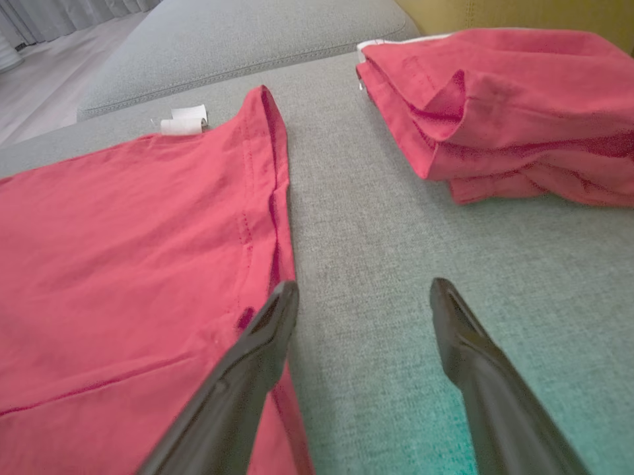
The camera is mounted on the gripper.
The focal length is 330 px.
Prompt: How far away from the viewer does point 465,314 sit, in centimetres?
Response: 8.3 cm

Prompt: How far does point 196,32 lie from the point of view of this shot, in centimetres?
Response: 54.4 cm

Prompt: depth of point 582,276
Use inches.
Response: 4.5 in

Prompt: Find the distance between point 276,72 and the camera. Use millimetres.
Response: 319 mm

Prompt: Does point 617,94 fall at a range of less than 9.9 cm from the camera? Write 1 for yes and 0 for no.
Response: 0

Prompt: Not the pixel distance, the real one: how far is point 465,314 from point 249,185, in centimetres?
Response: 13.6 cm

